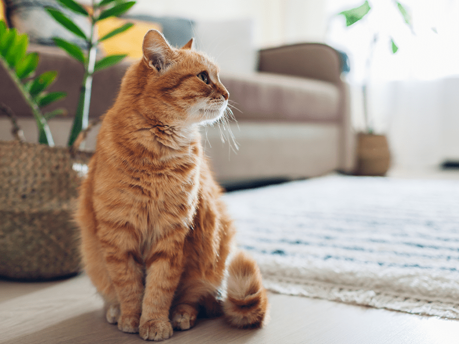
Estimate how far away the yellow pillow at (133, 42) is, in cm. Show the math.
Edges: (97, 23), (160, 30)
True size ~ 34.1 cm
Size in the image = sqrt((160 - 97)**2 + (30 - 23)**2) = 63 px
Focal length ~ 430 px
Depth = focal length * true size / size in the image = 430 * 34.1 / 63 = 232.7 cm
